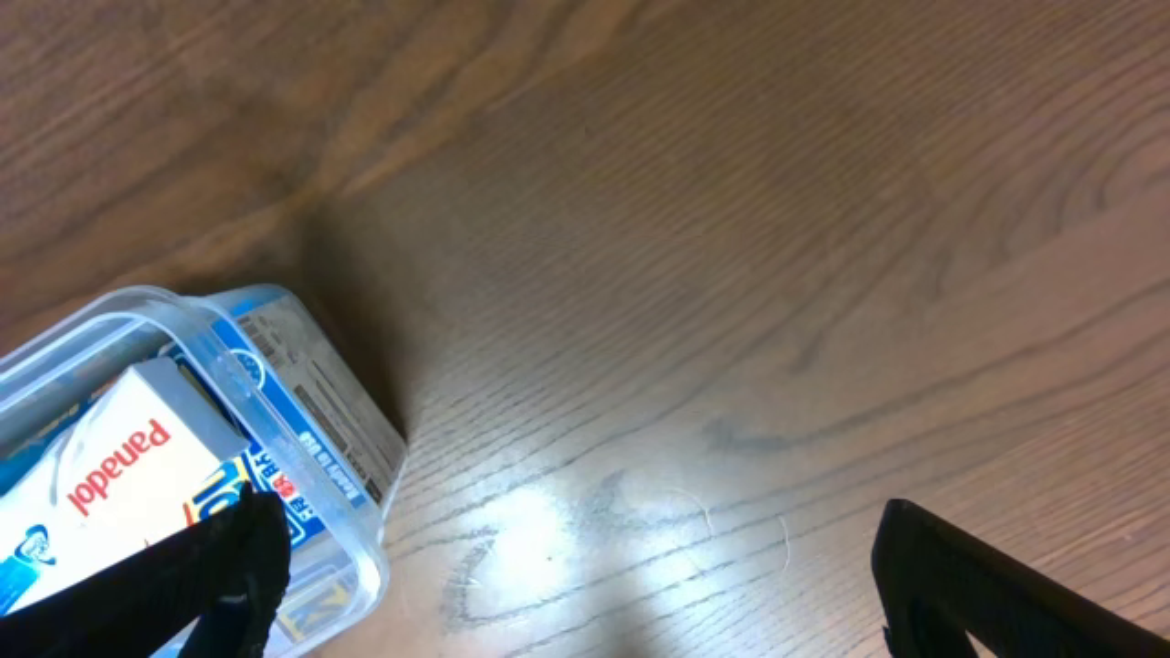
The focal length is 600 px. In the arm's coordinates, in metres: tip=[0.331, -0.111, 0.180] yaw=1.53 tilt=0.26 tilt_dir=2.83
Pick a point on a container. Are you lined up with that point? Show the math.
Container: at (242, 335)
Going straight down, the gripper lands at: (553, 327)
Gap right in the image ≈ -0.109 m
Gap up in the image ≈ 0.013 m
Image right, in the arm's axes = (cos(yaw), sin(yaw)) = (cos(1.53), sin(1.53)) = (0.041, 0.999)
Image up, in the arm's axes = (-sin(yaw), cos(yaw)) = (-0.999, 0.041)
Move = gap right × image right + gap up × image up = -0.109 × (0.041, 0.999) + 0.013 × (-0.999, 0.041) = (-0.017, -0.108) m
New position = tip + move = (0.331, -0.111) + (-0.017, -0.108) = (0.314, -0.219) m
Distance to move = √((-0.017)² + (-0.108)²) = 0.109 m
Lined up (within 0.02 m)? 0.109 ≥ 0.02, so no
